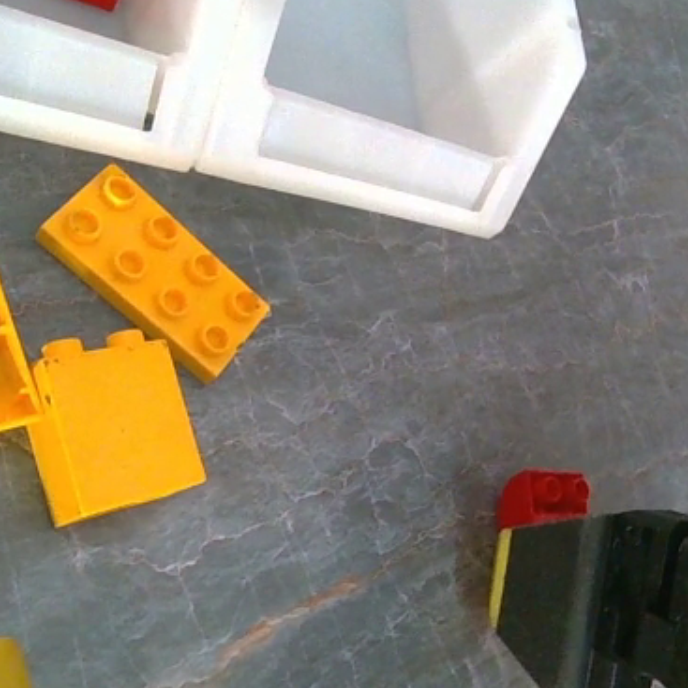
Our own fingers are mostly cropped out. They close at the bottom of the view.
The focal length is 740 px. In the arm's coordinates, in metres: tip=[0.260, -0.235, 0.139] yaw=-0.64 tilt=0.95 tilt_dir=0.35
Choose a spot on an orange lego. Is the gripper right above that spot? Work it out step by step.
Orange lego: pixel (111, 235)
Spot straight below the gripper: (93, 652)
Error right in the picture ~ -0.010 m (as if seen from straight overhead; perspective puts the point's pixel right of the landing spot)
Error up in the picture ~ 0.114 m
Picture right, in the arm's axes = (cos(yaw), sin(yaw)) = (cos(-0.64), sin(-0.64)) = (0.802, -0.597)
Picture up, in the arm's axes = (-sin(yaw), cos(yaw)) = (0.597, 0.802)
Move = error right * picture right + error up * picture up = -0.010 * (0.802, -0.597) + 0.114 * (0.597, 0.802) = (0.060, 0.097) m
New position = tip + move = (0.260, -0.235) + (0.060, 0.097) = (0.320, -0.138) m
Length of the move = sqrt(0.060**2 + 0.097**2) = 0.114 m
Lined up (within 0.02 m)? 0.114 >= 0.02, so no
